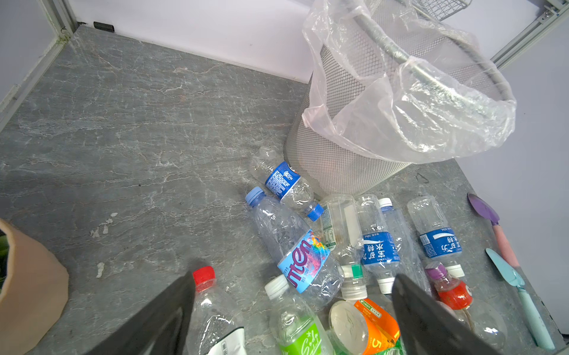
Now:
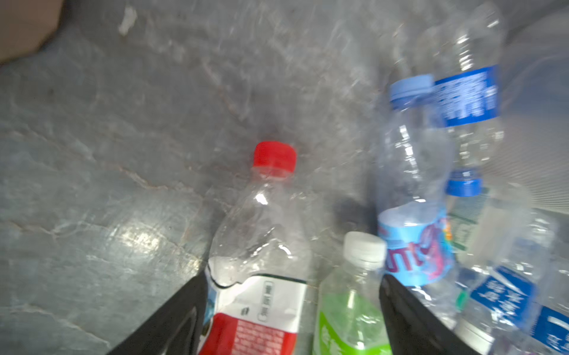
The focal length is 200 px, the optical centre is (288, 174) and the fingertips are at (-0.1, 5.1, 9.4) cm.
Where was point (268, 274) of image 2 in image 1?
[221, 338]
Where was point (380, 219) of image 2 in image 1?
[278, 264]
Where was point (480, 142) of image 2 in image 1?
[301, 192]
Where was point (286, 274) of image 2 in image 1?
[229, 331]
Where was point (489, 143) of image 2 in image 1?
[305, 189]
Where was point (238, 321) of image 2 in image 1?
out of view
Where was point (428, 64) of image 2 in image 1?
[259, 175]
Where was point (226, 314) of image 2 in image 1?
out of view
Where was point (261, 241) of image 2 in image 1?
[210, 324]
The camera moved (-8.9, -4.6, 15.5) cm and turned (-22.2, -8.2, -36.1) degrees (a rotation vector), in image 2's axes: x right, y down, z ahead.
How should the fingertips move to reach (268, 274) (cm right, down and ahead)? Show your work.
In image 1: (221, 338)
Lens distortion: small
Without the rotation = (221, 338) rotated by (22.2, 8.2, 36.1) degrees = (213, 190)
Shift in y = 190 - 274 = -84 px
Pixels from centre = 190 - 174 = 16 px
Depth = (focal length * move down - pixels from centre * move ahead) / shift = (200 * (-4.6) - 16 * 15.5) / (-84) = (-920 - 248) / (-84) = -1168 / (-84) = 13.9 cm
Right of the camera ~ -1.3 cm
Down from the camera ~ 6.5 cm
Offset = (right, down, depth) - fingertips = (-1.3, 6.5, 13.9) - (-0.1, 5.1, 9.4) = (-1.2, 1.4, 4.5) cm
Between the fingers? no
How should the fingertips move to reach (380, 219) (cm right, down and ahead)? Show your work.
In image 1: (278, 264)
Lens distortion: small
Without the rotation = (278, 264) rotated by (22.2, 8.2, 36.1) degrees = (281, 173)
Shift in x = 281 - 380 = -99 px
Pixels from centre = 281 - 288 = -7 px
Depth = (focal length * move right - pixels from centre * move ahead) / shift = (200 * (-8.9) - (-7) * 15.5) / (-99) = (-1780 - (-108.5)) / (-99) = -1671.5 / (-99) = 16.9 cm
Right of the camera ~ 7.8 cm
Down from the camera ~ 3.5 cm
Offset = (right, down, depth) - fingertips = (7.8, 3.5, 16.9) - (-0.1, 5.1, 9.4) = (7.9, -1.6, 7.5) cm
Between the fingers? no
